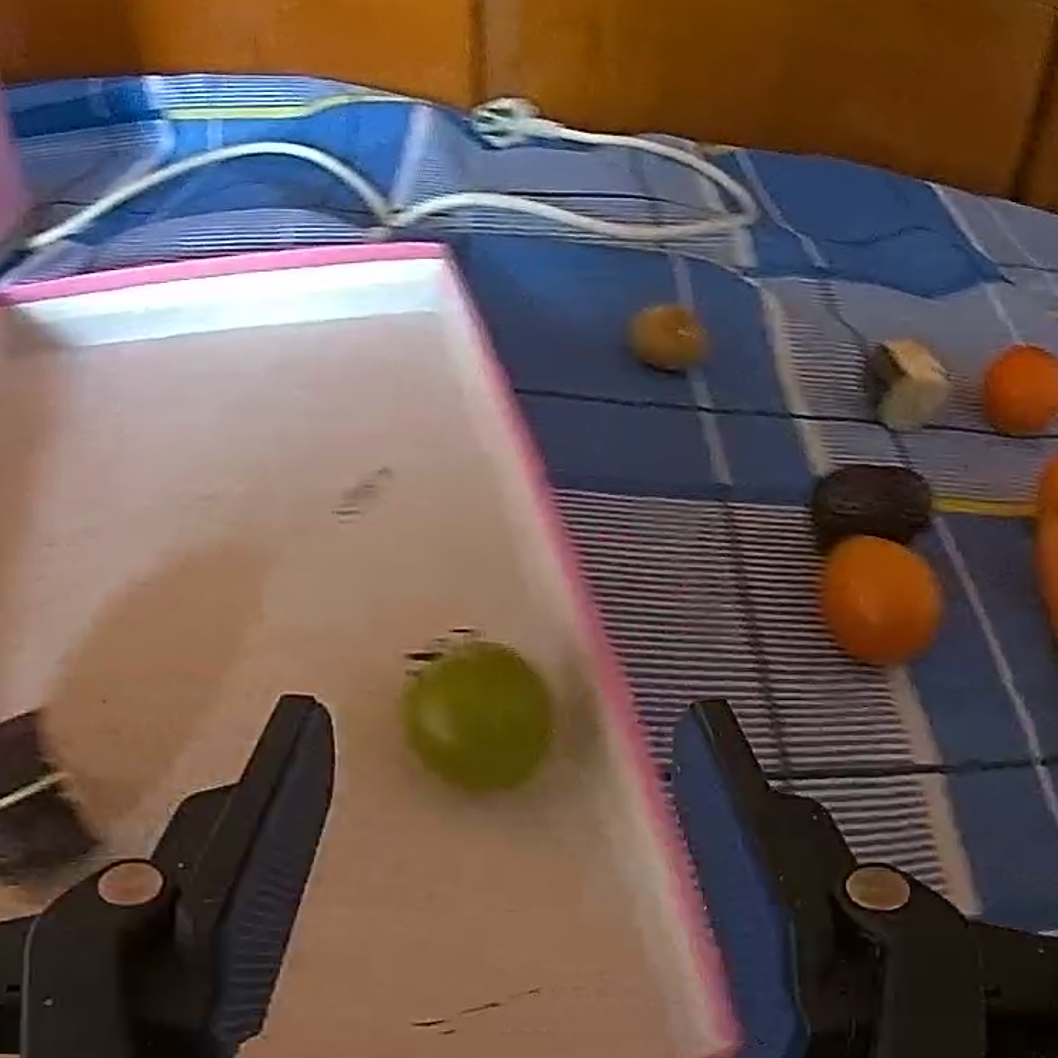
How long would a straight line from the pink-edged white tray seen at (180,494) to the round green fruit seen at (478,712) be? 13.4 cm
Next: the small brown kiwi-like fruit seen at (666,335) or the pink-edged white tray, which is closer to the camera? The pink-edged white tray
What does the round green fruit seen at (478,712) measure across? 3.2 cm
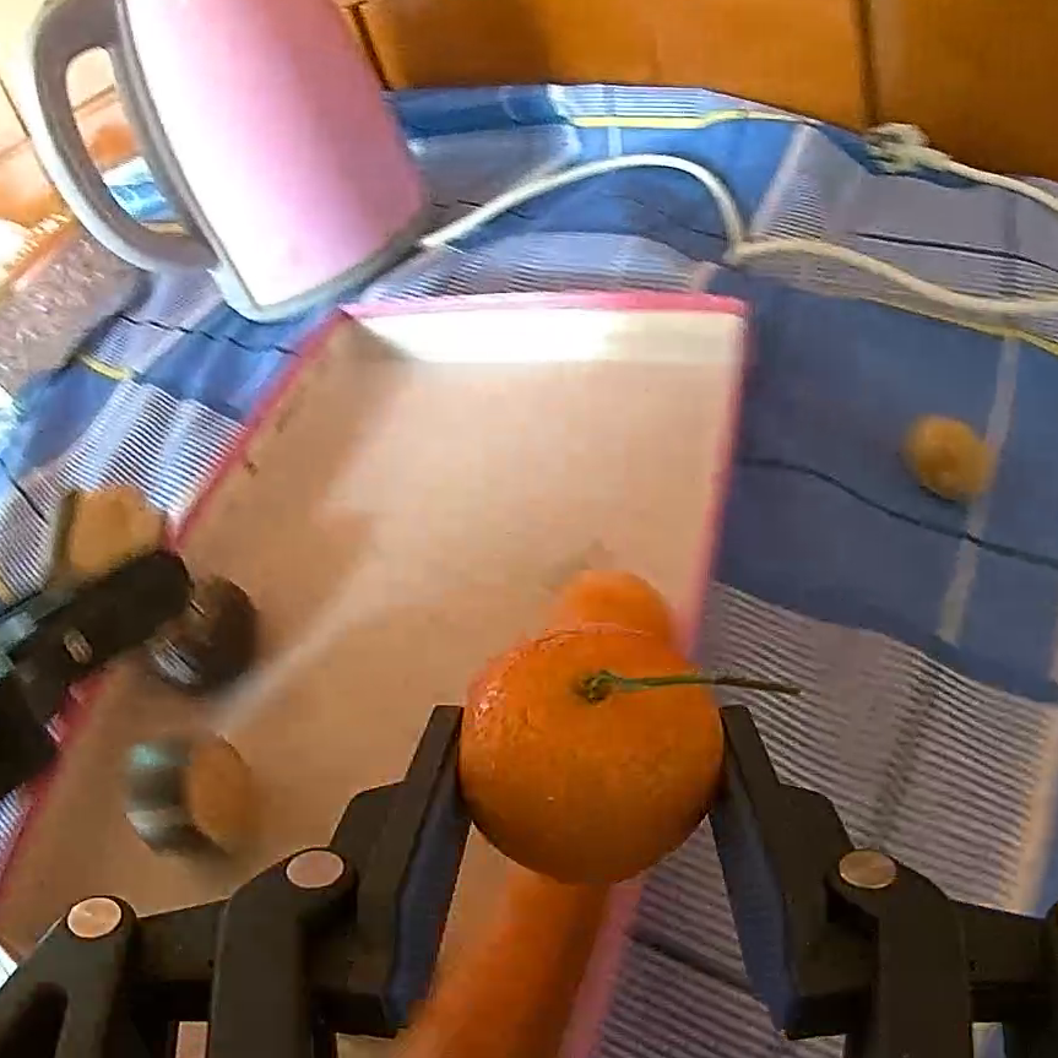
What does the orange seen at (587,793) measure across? 3.6 cm
